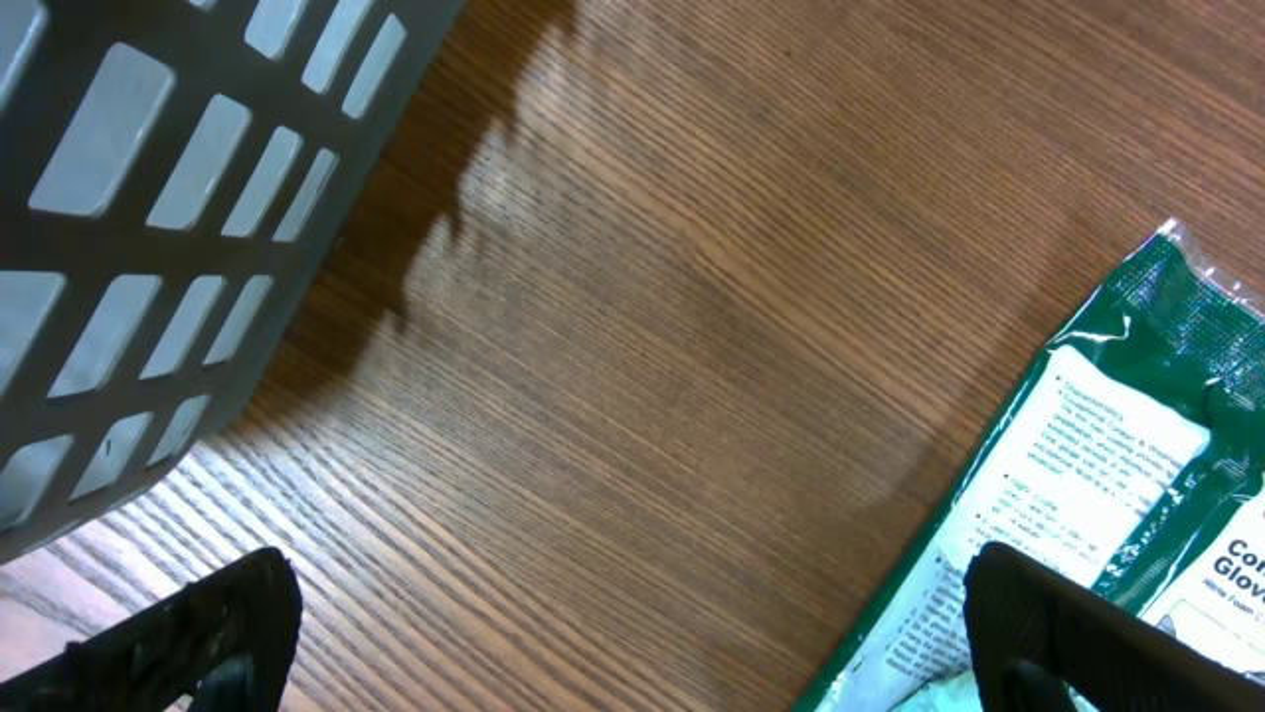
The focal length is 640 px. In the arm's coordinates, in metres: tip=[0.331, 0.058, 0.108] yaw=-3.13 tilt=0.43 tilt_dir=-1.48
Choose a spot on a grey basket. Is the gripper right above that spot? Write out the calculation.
Grey basket: at (200, 111)
Spot straight below the gripper: (644, 449)
Offset right in the picture ≈ -0.086 m
Offset up in the picture ≈ 0.080 m
Picture right, in the arm's axes = (cos(yaw), sin(yaw)) = (cos(-3.13), sin(-3.13)) = (-1.000, -0.012)
Picture up, in the arm's axes = (-sin(yaw), cos(yaw)) = (0.012, -1.000)
Move = offset right × picture right + offset up × picture up = -0.086 × (-1.000, -0.012) + 0.080 × (0.012, -1.000) = (0.087, -0.079) m
Target = tip + move = (0.331, 0.058) + (0.087, -0.079) = (0.418, -0.021) m
Distance to move = √(0.087² + (-0.079)²) = 0.118 m
Lined up (within 0.02 m)? 0.118 ≥ 0.02, so no
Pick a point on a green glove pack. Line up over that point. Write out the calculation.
Green glove pack: at (1109, 481)
Spot straight below the gripper: (644, 449)
Offset right in the picture ≈ 0.144 m
Offset up in the picture ≈ -0.007 m
Picture right, in the arm's axes = (cos(yaw), sin(yaw)) = (cos(-3.13), sin(-3.13)) = (-1.000, -0.012)
Picture up, in the arm's axes = (-sin(yaw), cos(yaw)) = (0.012, -1.000)
Move = offset right × picture right + offset up × picture up = 0.144 × (-1.000, -0.012) + (-0.007) × (0.012, -1.000) = (-0.144, 0.005) m
Target = tip + move = (0.331, 0.058) + (-0.144, 0.005) = (0.187, 0.063) m
Distance to move = √((-0.144)² + 0.005²) = 0.144 m
Already lined up (within 0.02 m)? 0.144 ≥ 0.02, so no
